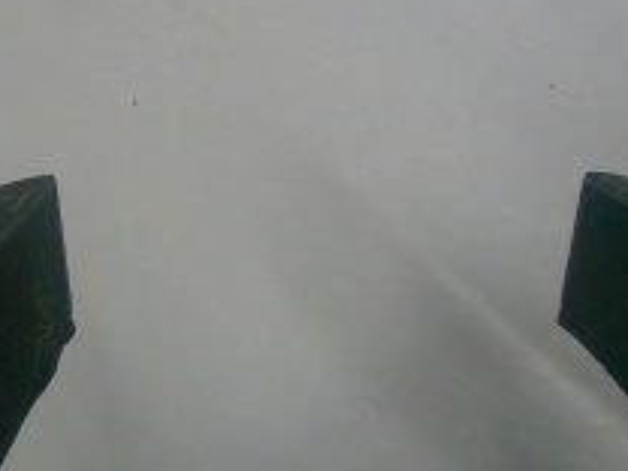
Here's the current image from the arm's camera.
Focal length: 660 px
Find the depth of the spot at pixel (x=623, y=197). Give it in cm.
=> 9.1
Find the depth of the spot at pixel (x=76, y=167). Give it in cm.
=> 18.2
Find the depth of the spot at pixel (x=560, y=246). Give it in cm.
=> 14.5
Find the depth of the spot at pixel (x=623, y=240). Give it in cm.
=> 9.0
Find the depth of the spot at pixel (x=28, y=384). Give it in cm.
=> 8.7
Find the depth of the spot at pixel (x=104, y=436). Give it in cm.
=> 14.9
